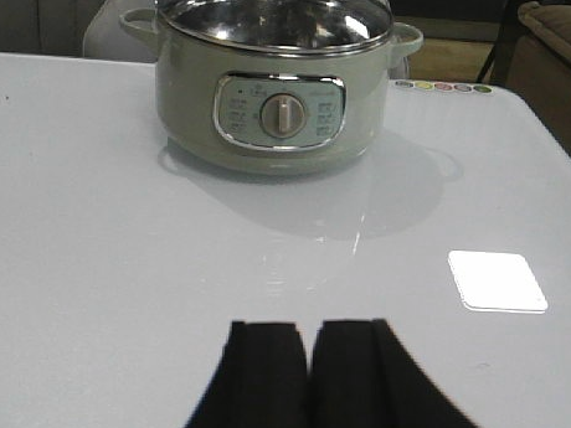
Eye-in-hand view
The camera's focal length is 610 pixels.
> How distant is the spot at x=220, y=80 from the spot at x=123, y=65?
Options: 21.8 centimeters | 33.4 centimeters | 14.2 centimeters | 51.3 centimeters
33.4 centimeters
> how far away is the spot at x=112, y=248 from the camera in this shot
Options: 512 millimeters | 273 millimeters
512 millimeters
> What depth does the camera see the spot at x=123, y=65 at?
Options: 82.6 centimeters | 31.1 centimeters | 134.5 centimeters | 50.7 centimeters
82.6 centimeters
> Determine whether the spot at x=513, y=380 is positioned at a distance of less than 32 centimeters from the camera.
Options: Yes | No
No
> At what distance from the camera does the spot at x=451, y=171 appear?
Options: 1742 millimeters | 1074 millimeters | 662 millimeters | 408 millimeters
662 millimeters
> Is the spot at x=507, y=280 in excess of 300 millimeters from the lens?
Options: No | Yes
Yes
